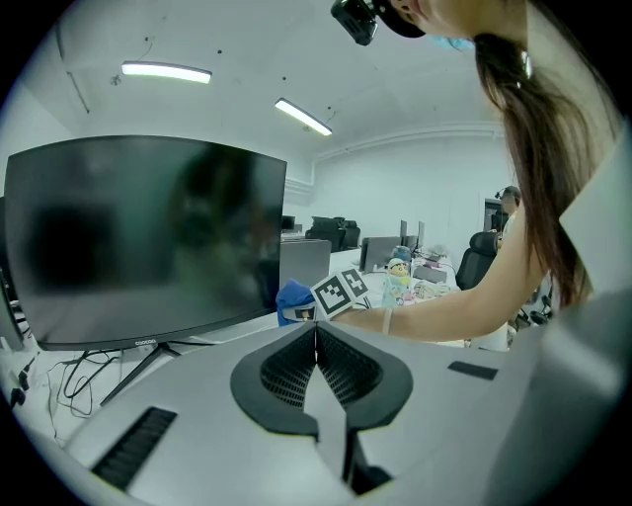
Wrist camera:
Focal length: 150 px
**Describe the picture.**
A wrist-level fisheye view of a white office shows a black monitor on a desk, a person with long dark hair reaching across, and black office chairs in the background.

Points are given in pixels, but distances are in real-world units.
**Let me check the distance from point x=215, y=182 to point x=437, y=146.**
3.38 m.

**Quick one: depth of the spot at x=296, y=299?**
0.32 m.

**Between the spot at x=296, y=299 and point x=312, y=129, how far is it?**
3.46 m.

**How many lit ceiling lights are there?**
Two

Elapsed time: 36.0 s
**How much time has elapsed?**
36.0 seconds have elapsed.

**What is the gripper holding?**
Nothing

